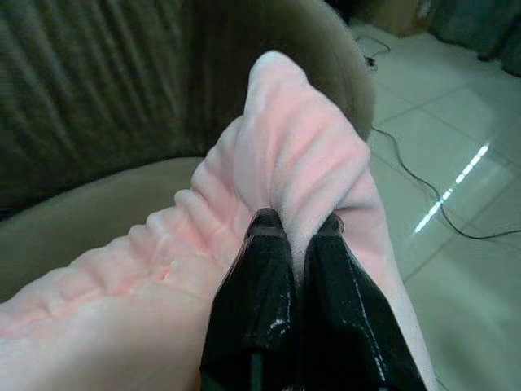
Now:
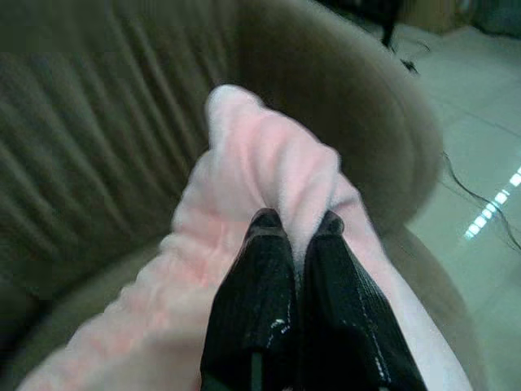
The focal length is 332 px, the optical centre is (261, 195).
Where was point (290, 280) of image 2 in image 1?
on the gripper
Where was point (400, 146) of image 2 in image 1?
[335, 95]
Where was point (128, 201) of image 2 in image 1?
[77, 127]
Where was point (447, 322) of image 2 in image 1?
hidden
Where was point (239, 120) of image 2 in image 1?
moved
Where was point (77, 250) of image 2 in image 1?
[22, 170]
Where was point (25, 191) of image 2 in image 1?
out of view
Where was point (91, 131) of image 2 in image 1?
[42, 49]
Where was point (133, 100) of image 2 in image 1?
[87, 26]
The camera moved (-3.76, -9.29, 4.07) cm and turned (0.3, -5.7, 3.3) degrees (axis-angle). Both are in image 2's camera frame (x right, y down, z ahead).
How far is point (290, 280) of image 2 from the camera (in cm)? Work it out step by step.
Match in image 1: it moves with the camera, so can't triangulate
Depth by eye ≈ 6.6 cm
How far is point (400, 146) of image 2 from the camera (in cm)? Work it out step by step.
Match in image 1: (335, 95)
Lens distortion: small
With the camera's turn undone = (335, 95) rotated by (-0.3, 5.7, -3.3) degrees = (364, 89)
Shift in y = 89 − 146 = -57 px
Pixels from centre = 89 − 195 = -106 px
Depth = (focal length × move down − pixels from centre × move ahead) ÷ shift = (332 × (-9.29) − (-106) × 4.07) ÷ (-57) = (-3084.28 − (-431.42)) ÷ (-57) = -2652.86 ÷ (-57) = 46.5 cm
